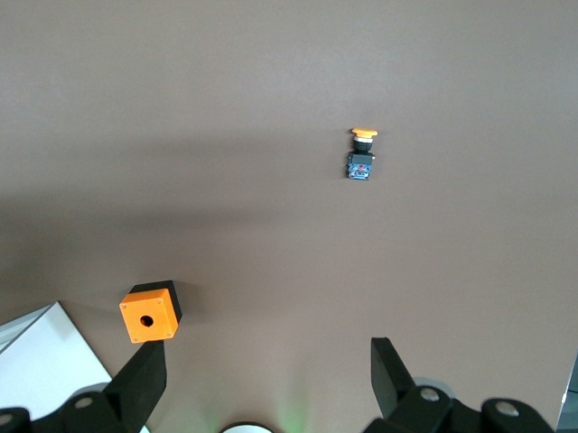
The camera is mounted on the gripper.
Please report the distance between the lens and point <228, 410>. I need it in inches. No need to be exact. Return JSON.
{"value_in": 28}
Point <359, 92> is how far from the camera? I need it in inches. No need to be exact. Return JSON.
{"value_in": 21}
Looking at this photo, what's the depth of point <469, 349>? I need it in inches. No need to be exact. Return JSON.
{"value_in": 27}
